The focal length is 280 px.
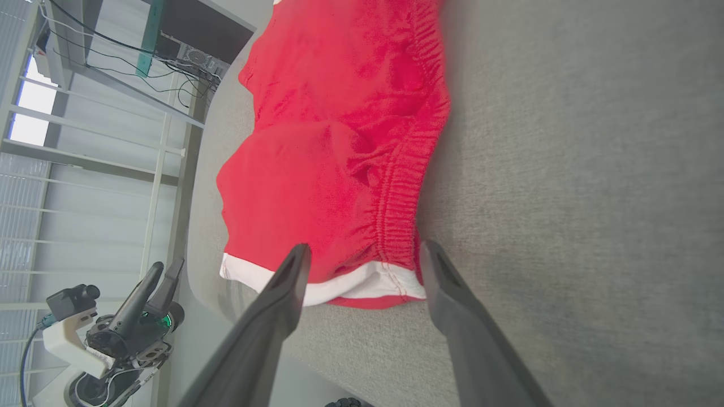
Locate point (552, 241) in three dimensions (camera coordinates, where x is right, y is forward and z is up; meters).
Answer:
(0.075, 0.108, -0.015)

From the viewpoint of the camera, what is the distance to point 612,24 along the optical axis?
0.328 ft

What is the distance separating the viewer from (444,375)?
140mm

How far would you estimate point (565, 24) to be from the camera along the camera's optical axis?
0.111 metres

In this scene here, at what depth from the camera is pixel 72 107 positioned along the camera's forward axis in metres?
1.326

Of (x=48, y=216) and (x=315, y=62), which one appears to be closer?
(x=315, y=62)

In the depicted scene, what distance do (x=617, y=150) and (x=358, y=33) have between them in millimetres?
156

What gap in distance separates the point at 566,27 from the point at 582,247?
0.090 metres

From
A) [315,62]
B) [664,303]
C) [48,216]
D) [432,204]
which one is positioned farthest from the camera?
[48,216]

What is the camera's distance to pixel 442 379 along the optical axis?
0.140 meters

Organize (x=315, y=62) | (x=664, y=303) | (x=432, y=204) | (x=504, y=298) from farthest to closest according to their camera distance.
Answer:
(x=315, y=62) → (x=432, y=204) → (x=504, y=298) → (x=664, y=303)

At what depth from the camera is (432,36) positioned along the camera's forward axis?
14.7 cm

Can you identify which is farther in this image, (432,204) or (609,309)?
(432,204)

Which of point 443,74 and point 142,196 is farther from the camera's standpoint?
point 142,196

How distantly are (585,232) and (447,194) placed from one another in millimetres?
58

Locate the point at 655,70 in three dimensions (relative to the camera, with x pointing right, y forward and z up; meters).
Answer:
(0.101, 0.090, 0.046)

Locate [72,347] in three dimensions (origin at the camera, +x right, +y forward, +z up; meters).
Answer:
(-0.284, 0.258, -0.143)

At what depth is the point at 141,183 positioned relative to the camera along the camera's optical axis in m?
1.526

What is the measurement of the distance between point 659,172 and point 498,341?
0.272ft

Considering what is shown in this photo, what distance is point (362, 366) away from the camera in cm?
18.4

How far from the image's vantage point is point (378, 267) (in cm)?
14.9

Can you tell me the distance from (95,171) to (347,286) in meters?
1.879

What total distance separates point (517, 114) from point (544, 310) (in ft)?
0.272
